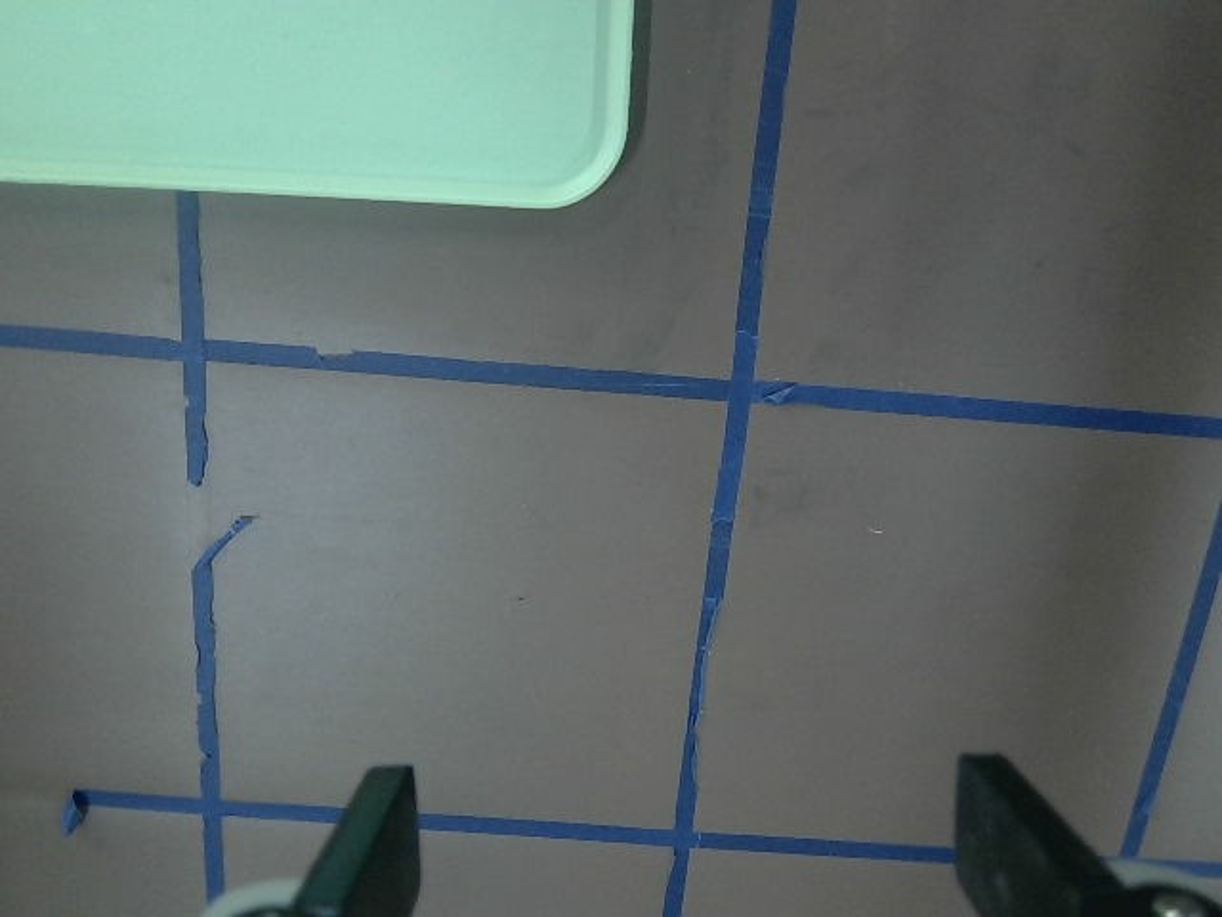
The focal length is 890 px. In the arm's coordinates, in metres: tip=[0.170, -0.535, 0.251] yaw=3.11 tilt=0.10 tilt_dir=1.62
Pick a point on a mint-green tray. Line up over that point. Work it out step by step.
Mint-green tray: pixel (304, 98)
Spot straight below the gripper: (639, 474)
Offset right in the image ≈ -0.134 m
Offset up in the image ≈ 0.165 m
Image right, in the arm's axes = (cos(yaw), sin(yaw)) = (cos(3.11), sin(3.11)) = (-1.000, 0.032)
Image up, in the arm's axes = (-sin(yaw), cos(yaw)) = (-0.032, -1.000)
Move = offset right * image right + offset up * image up = -0.134 * (-1.000, 0.032) + 0.165 * (-0.032, -1.000) = (0.129, -0.169) m
New position = tip + move = (0.170, -0.535) + (0.129, -0.169) = (0.299, -0.704) m
Length of the move = sqrt(0.129^2 + (-0.169)^2) = 0.213 m
Lined up to begin with (within 0.02 m)? 0.213 >= 0.02, so no
